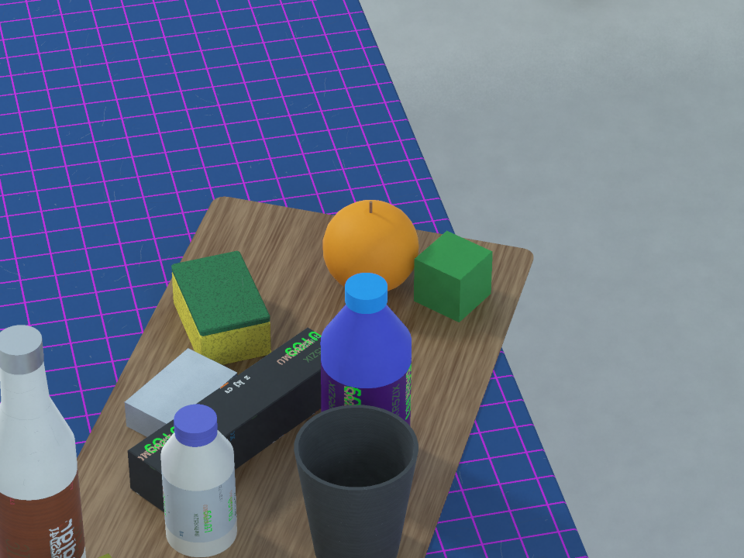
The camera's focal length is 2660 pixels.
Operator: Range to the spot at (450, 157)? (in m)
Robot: 3.83
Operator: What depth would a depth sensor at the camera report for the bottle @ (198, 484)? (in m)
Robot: 1.85
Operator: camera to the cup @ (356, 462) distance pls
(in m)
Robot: 1.90
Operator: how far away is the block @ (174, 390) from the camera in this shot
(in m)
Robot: 2.00
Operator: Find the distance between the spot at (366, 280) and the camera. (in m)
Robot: 1.87
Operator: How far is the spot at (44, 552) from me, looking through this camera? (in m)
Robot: 1.81
